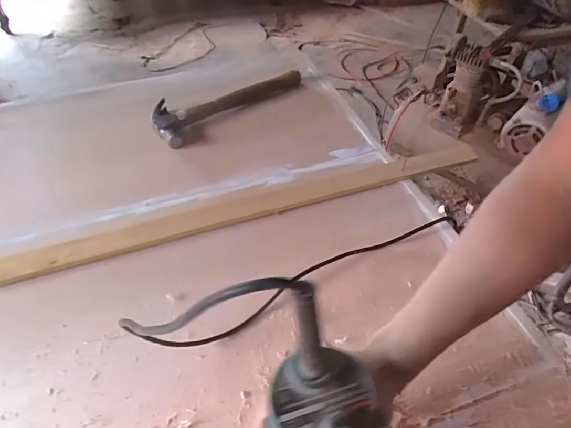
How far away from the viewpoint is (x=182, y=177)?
2.112 ft

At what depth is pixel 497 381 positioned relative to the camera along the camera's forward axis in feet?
1.441

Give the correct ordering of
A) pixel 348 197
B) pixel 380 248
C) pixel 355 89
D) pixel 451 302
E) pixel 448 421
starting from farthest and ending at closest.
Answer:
1. pixel 355 89
2. pixel 348 197
3. pixel 380 248
4. pixel 448 421
5. pixel 451 302

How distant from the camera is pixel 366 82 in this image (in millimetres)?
2146

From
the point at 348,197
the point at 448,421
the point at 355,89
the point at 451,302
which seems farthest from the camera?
the point at 355,89

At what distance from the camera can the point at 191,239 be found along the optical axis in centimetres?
57.4

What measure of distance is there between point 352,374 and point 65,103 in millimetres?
854

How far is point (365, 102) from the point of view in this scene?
2025 millimetres

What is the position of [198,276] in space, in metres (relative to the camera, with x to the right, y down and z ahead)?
(-0.118, 0.085, 0.541)

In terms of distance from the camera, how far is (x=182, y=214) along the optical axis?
0.603 metres

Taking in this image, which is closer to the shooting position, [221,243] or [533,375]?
[533,375]

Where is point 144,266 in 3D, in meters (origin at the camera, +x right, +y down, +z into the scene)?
(-0.192, 0.072, 0.544)

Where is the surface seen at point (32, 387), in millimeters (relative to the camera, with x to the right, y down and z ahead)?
(-282, 194, 444)

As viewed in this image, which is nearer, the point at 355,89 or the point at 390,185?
the point at 390,185

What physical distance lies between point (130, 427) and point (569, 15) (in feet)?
5.217

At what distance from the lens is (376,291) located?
0.523 m

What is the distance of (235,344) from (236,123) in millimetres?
462

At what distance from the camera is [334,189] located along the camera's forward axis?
637 mm

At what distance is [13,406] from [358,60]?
228.5 centimetres

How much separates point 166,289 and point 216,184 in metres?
0.199

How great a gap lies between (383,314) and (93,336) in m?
0.358

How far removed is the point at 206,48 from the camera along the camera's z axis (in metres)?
2.635

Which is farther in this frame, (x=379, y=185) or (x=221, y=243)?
(x=379, y=185)
